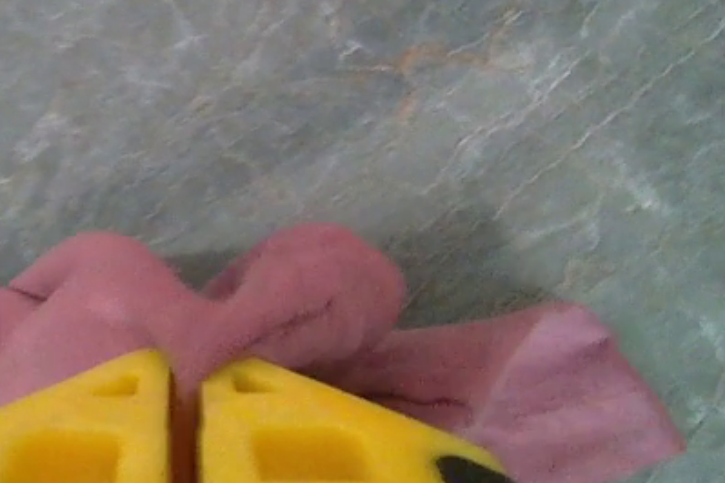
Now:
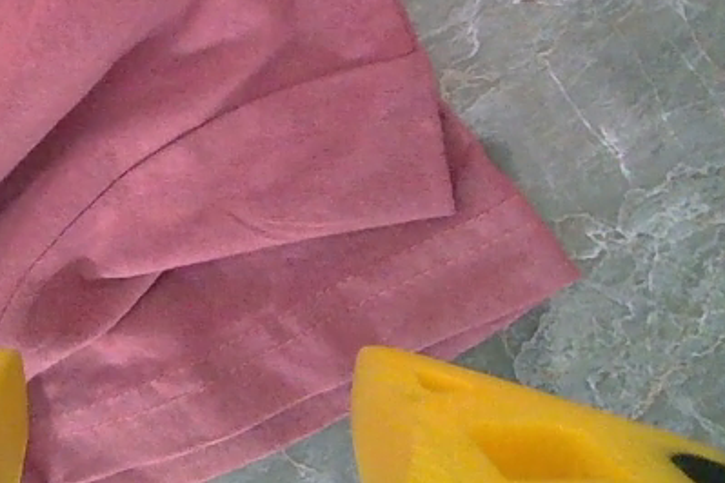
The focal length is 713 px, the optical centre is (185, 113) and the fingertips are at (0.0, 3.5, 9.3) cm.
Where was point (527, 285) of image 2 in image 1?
[642, 452]
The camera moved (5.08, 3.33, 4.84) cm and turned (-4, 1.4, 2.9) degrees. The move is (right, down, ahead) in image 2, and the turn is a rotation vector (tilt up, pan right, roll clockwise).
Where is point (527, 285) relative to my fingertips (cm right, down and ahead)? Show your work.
In image 1: (642, 452)
Lens distortion: small
Without the rotation = (642, 452) rotated by (4, -1.4, -2.9) degrees = (620, 367)
Disparity in x = 620 - 527 = 93 px
Pixels from centre = 620 - 185 = 435 px
Depth = (focal length · move right - pixels from centre · move ahead) / disparity = (713 · 5.08 - 435 · 4.84) / 93 = (3622.04 - 2105.4) / 93 = 1516.64 / 93 = 16.3 cm
Right of the camera ≈ 7.9 cm
Down from the camera ≈ 4.0 cm
From the fingertips = (right, down, depth) - fingertips = (7.9, 4.0, 16.3) - (0.0, 3.5, 9.3) = (7.9, 0.5, 7.0) cm
If I closed now, would that point be between the fingertips? no
